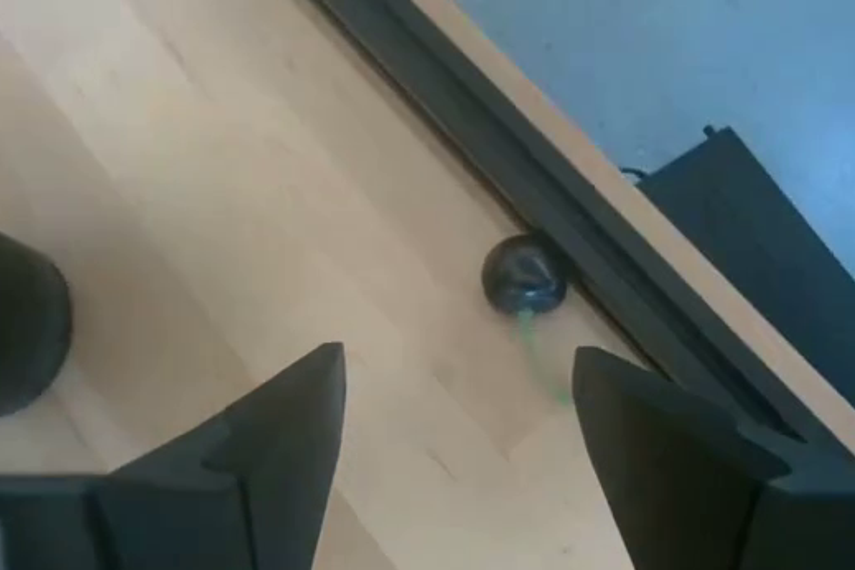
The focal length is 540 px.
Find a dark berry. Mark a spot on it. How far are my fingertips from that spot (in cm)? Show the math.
Where the fingertips would meet: at (459, 386), depth ≈ 10.9 cm
Dark berry: at (523, 275), depth ≈ 15.7 cm
Ahead = object depth - fingertip depth = 15.7 - 10.9 = 4.8 cm
Right of the fingertips ≈ 2.3 cm
Down from the fingertips ≈ -2.4 cm
Total distance = sqrt(ahead^2 + right^2 + down^2) = sqrt(4.8^2 + 2.3^2 + (-2.4)^2) = 5.8 cm
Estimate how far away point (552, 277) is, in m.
0.16
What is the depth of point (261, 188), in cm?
18.2
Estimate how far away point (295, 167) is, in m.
0.18
